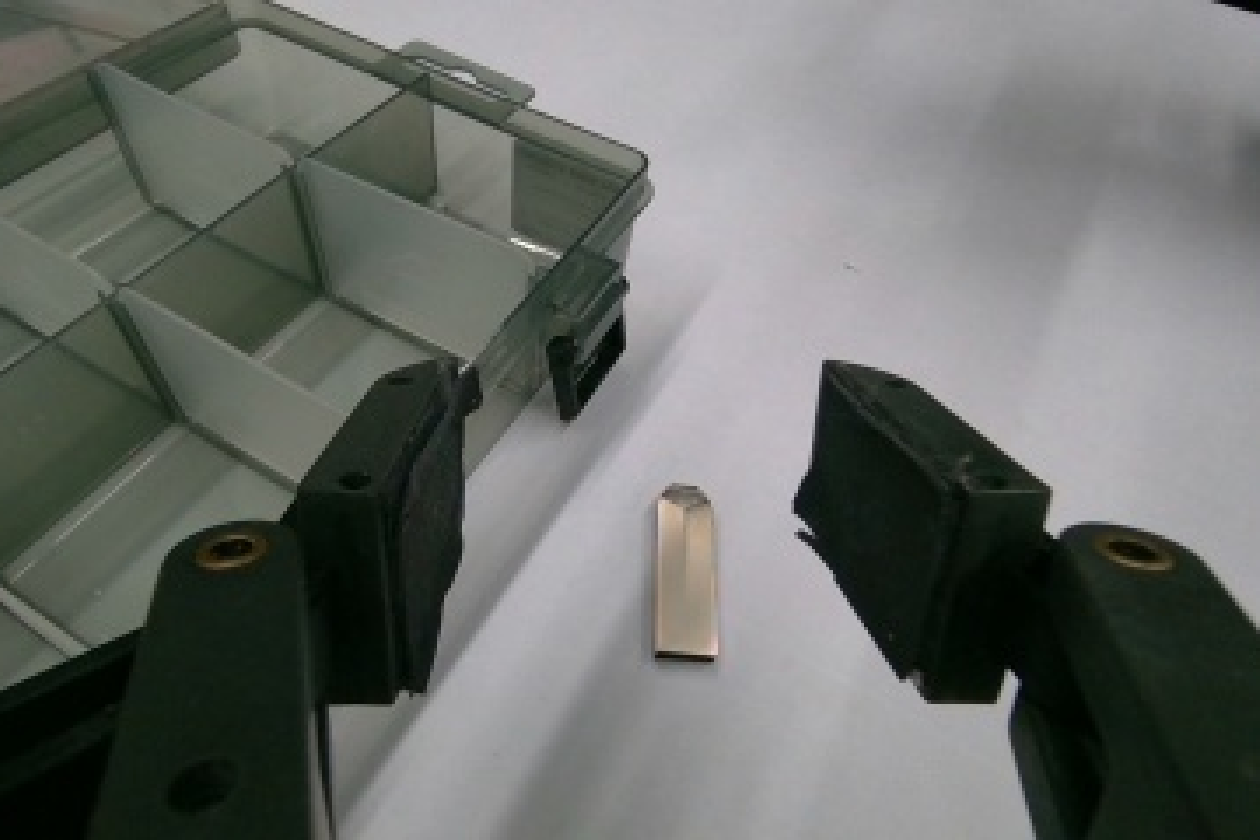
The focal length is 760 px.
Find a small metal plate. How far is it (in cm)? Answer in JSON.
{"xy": [687, 635], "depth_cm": 15.0}
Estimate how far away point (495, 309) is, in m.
0.168
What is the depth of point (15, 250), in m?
0.151
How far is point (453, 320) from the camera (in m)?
0.179
